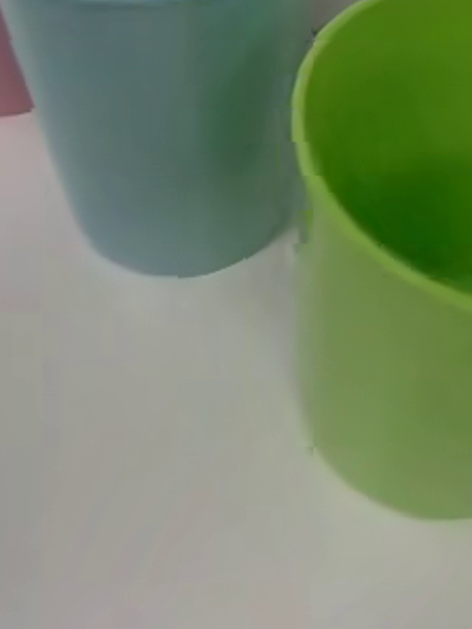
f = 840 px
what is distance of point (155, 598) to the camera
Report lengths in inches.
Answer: 16.5
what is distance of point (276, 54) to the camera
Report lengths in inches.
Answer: 15.3
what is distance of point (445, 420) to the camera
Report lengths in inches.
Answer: 12.9
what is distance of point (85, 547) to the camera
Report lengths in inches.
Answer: 17.0
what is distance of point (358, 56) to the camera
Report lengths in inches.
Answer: 13.0
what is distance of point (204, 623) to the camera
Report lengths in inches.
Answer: 16.3
